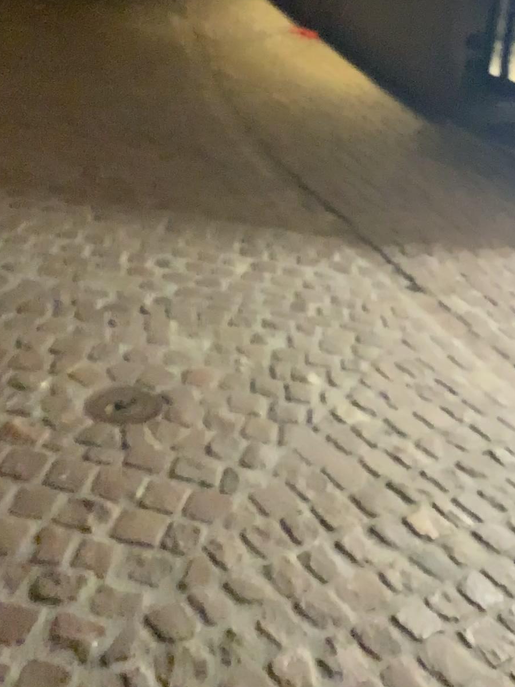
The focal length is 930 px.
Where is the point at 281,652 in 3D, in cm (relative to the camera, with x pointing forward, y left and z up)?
(171, -4, -55)

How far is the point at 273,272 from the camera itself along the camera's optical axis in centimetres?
324

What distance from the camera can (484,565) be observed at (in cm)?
202

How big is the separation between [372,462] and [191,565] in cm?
62

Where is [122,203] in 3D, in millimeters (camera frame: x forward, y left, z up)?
(3593, 530, 546)

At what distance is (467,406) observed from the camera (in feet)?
8.59

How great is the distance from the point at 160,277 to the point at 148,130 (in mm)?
1670

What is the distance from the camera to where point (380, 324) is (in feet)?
9.84

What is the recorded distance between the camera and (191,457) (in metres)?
2.18

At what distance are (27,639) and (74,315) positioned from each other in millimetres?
1232

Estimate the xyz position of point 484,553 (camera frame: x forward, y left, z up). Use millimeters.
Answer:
(2062, -494, -455)

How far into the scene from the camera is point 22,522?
6.19ft

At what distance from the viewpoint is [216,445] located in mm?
2245

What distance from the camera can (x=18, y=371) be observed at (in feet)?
7.82

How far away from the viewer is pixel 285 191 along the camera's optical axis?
4.03 metres

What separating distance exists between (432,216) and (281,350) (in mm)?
1484
